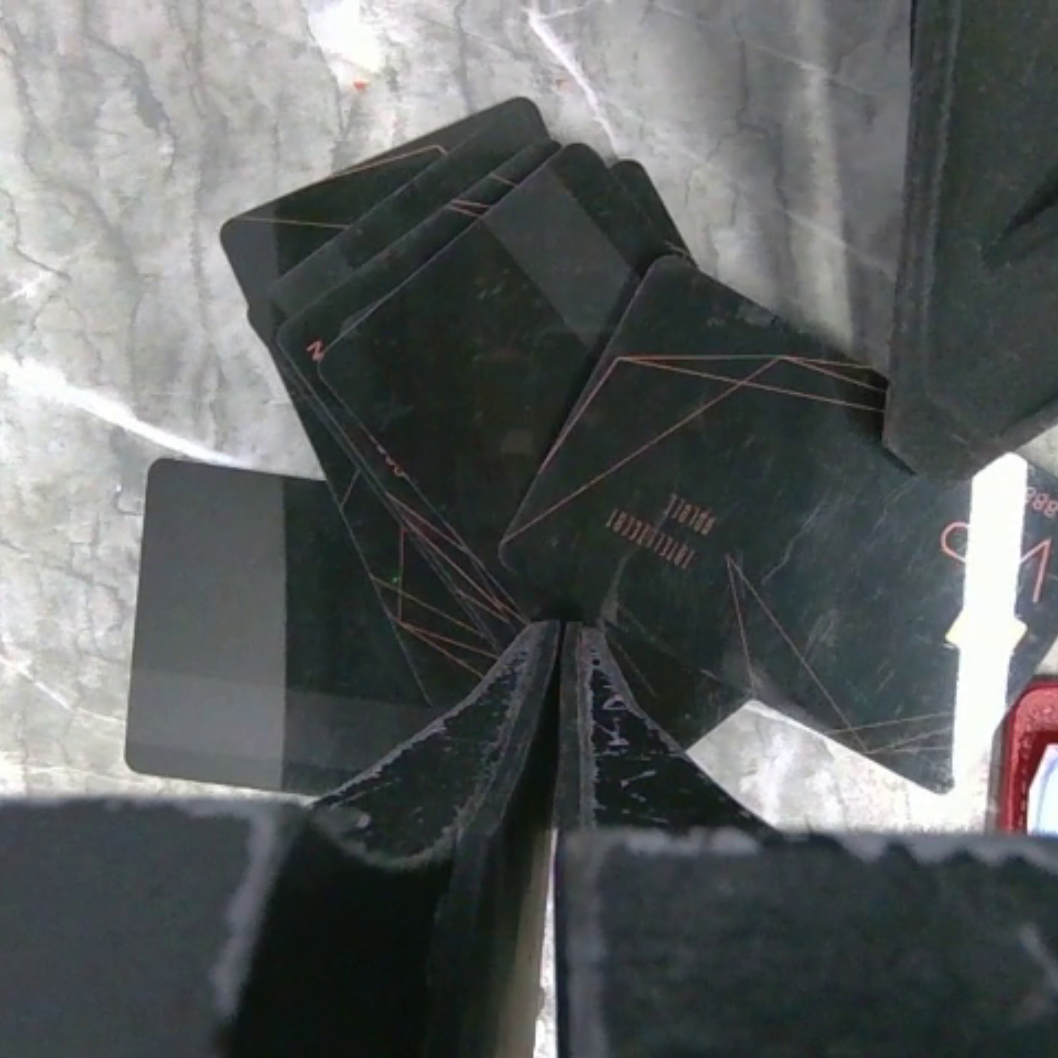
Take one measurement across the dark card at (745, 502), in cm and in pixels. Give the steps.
True size ≈ 8.6 cm
Edge pixels: (579, 406), (1033, 669)
Size in the image = sqrt((1033 - 579)^2 + (669 - 406)^2) = 525 px
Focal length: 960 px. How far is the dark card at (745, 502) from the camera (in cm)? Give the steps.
Depth = focal length * true size / size in the image = 960 * 8.6 / 525 = 15.7 cm
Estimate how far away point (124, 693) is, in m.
0.159
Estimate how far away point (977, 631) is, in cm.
15.5
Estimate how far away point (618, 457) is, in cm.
15.1
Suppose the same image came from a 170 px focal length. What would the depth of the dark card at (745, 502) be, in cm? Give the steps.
Depth = focal length * true size / size in the image = 170 * 8.6 / 525 = 2.8 cm
